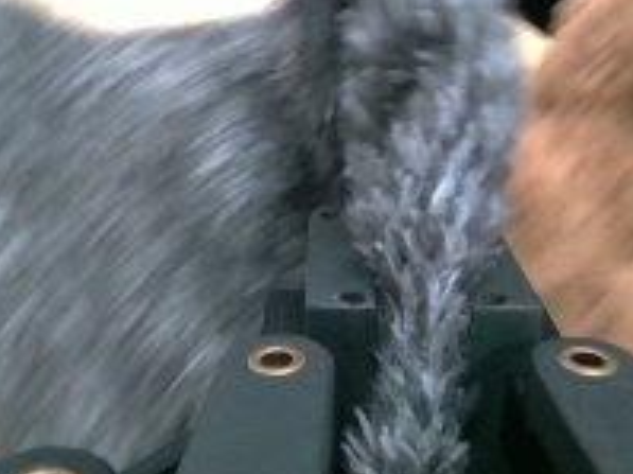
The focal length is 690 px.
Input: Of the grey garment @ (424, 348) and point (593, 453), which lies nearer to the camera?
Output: Point (593, 453).
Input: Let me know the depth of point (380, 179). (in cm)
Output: 9.6 centimeters.
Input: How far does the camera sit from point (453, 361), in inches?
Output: 3.3 inches.
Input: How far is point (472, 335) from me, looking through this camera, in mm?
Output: 86 millimeters.
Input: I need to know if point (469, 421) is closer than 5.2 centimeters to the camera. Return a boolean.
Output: False
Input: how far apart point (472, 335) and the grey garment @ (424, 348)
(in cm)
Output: 0.7 centimeters.
